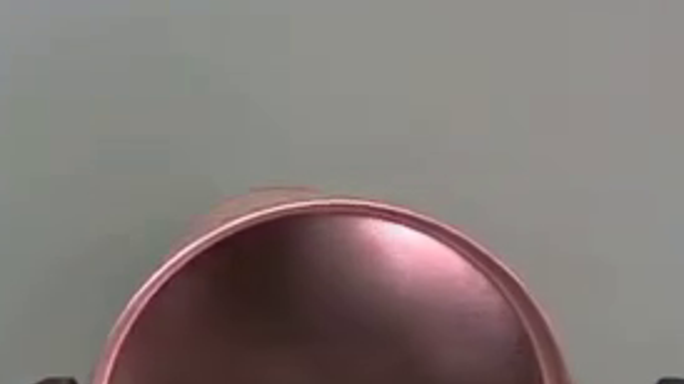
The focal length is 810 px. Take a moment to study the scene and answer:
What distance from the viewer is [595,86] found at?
222 mm

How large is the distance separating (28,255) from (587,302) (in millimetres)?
149

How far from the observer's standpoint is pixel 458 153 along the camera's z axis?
0.216 metres

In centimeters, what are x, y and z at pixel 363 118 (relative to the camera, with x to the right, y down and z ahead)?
(0.5, -1.8, 21.1)

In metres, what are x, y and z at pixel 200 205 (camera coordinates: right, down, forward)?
(-0.036, 0.004, 0.204)

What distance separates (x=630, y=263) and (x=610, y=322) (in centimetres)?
1.7

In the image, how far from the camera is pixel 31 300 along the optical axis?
19.7 centimetres

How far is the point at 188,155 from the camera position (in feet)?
0.667

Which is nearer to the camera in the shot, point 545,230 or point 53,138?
point 53,138

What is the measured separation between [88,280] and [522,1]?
0.133 meters

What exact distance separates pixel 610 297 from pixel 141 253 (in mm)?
127

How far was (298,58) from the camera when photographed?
0.681 ft

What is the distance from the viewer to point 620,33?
22.3 centimetres

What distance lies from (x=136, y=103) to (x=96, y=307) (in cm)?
5.2

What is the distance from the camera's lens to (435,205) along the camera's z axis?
215 mm

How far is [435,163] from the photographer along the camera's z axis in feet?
0.706

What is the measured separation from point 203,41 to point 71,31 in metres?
0.032

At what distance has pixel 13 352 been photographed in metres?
0.197

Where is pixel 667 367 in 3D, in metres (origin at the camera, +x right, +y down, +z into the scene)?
(0.091, 0.050, 0.229)
